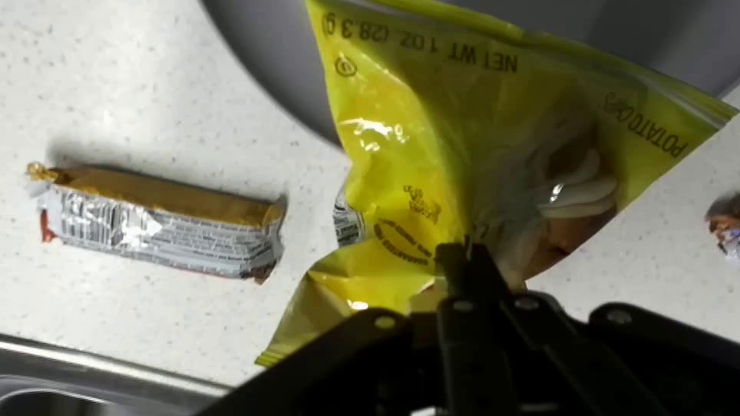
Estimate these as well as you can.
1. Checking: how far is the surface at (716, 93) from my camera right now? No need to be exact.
26 cm.
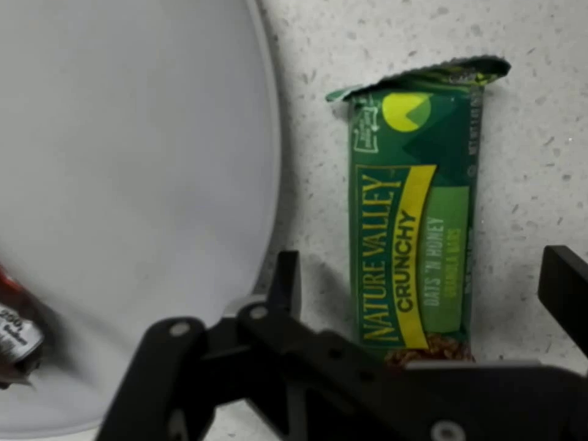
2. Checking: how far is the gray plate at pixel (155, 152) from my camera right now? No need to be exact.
17 cm.
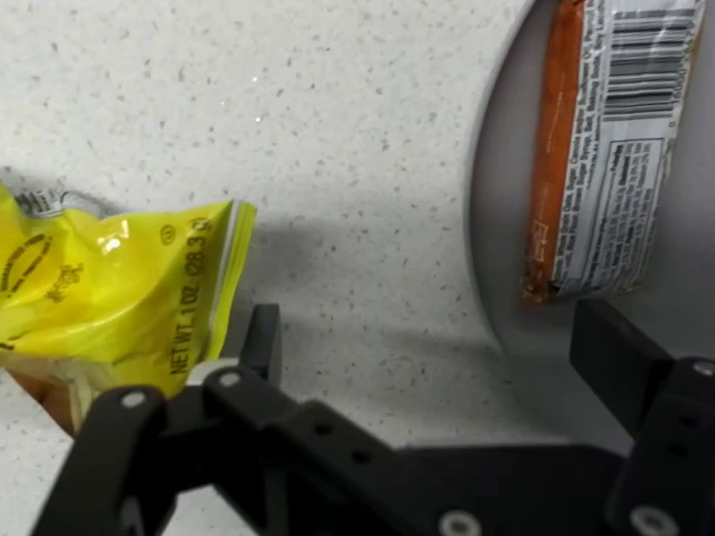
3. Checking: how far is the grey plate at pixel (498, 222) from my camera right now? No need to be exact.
21 cm.
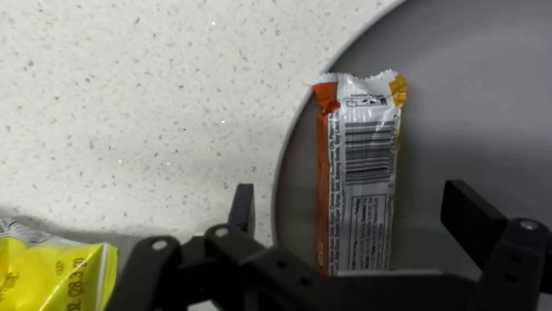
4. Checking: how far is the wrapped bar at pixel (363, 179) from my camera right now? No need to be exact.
17 cm.
